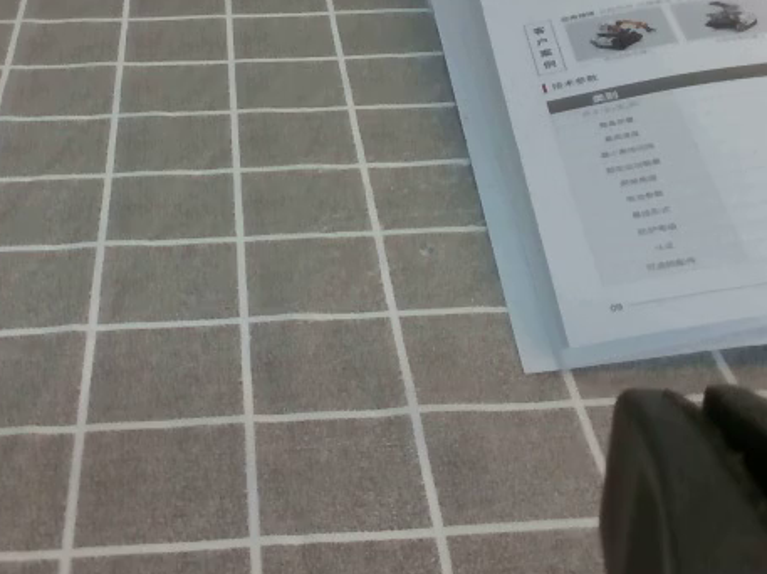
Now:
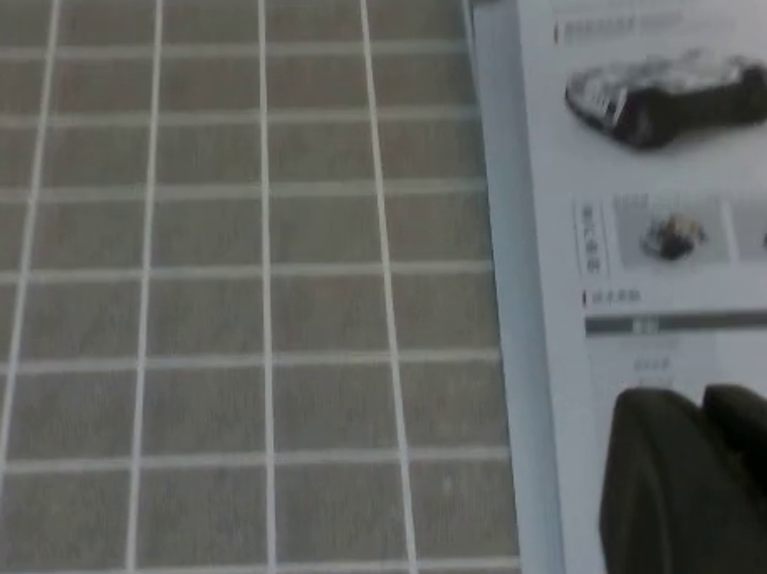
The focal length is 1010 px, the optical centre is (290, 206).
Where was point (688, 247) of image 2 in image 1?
[637, 38]
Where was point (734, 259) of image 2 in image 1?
[681, 39]
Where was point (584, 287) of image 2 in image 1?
[543, 81]
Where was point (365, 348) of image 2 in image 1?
[333, 161]
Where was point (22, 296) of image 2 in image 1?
out of view
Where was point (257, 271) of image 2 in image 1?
[225, 112]
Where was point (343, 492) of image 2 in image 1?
[316, 258]
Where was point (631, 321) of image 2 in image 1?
[592, 96]
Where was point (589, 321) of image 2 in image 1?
[552, 103]
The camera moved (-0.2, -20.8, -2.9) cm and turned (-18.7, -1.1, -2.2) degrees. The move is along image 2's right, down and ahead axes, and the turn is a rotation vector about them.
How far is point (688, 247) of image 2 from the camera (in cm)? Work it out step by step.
In image 1: (637, 38)
Lens distortion: small
With the camera's turn undone = (637, 38) rotated by (18.7, 1.1, 2.2) degrees = (715, -320)
Parallax in y = -320 - 247 = -567 px
Pixels from centre = -320 - 206 = -526 px
Depth = (focal length * move down - pixels from centre * move ahead) / parallax = (1010 * (-20.8) - (-526) * (-2.9)) / (-567) = (-21008 - 1525.4) / (-567) = -22533.4 / (-567) = 39.7 cm
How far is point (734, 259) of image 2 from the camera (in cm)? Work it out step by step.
In image 1: (681, 39)
Lens distortion: small
With the camera's turn undone = (681, 39) rotated by (18.7, 1.1, 2.2) degrees = (764, -318)
Parallax in y = -318 - 259 = -577 px
Pixels from centre = -318 - 206 = -524 px
Depth = (focal length * move down - pixels from centre * move ahead) / parallax = (1010 * (-20.8) - (-524) * (-2.9)) / (-577) = (-21008 - 1519.6) / (-577) = -22527.6 / (-577) = 39.0 cm
